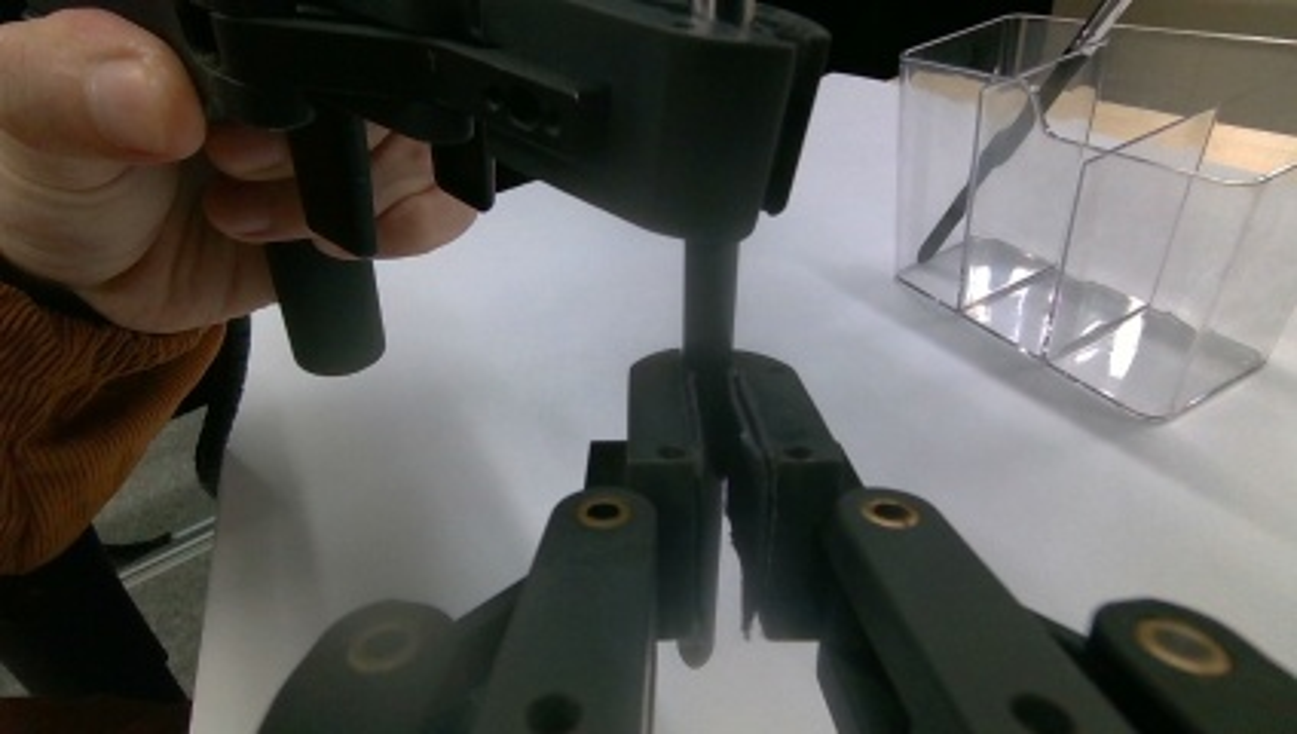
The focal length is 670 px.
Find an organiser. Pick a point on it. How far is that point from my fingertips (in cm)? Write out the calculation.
Where the fingertips would meet: at (700, 405), depth ≈ 11.2 cm
Organiser: at (1096, 200), depth ≈ 20.0 cm
Forward = object depth − fingertip depth = 20.0 − 11.2 = 8.8 cm
Right of the fingertips ≈ 12.7 cm
Down from the fingertips ≈ -5.7 cm
Distance = √(forward² + right² + down²) = √(8.8² + 12.7² + (-5.7)²) = 16.5 cm
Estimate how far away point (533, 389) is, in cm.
29.6
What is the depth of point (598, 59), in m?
0.076
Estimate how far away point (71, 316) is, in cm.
17.8
